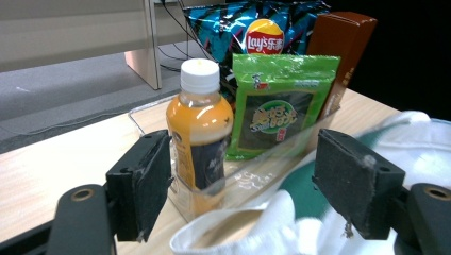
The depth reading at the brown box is 9.6 inches.
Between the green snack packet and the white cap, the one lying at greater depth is the green snack packet.
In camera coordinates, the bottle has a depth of 7.3 inches.
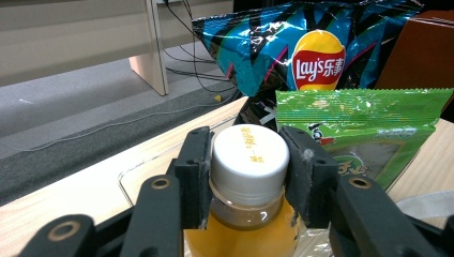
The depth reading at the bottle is 3.0 inches.
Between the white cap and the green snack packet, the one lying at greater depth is the green snack packet.
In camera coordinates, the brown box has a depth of 6.6 inches.
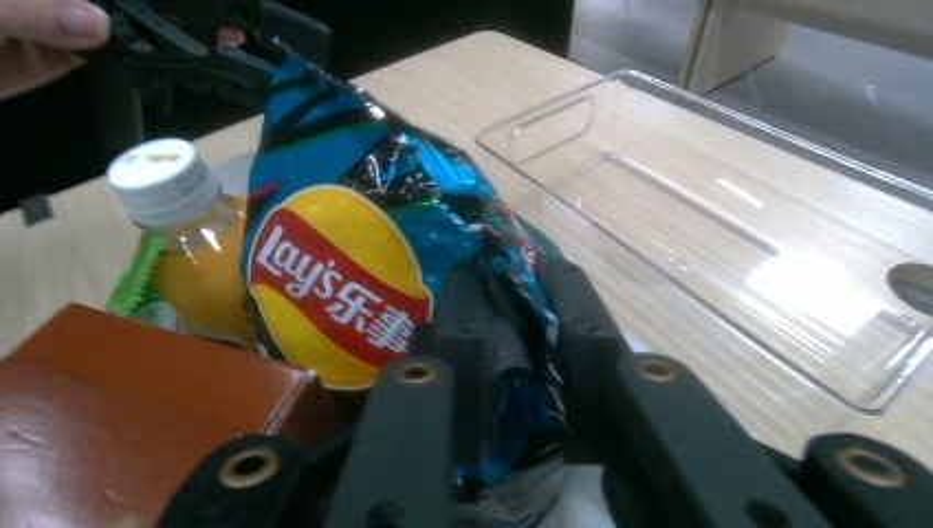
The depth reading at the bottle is 6.6 inches.
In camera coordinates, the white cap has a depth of 6.2 inches.
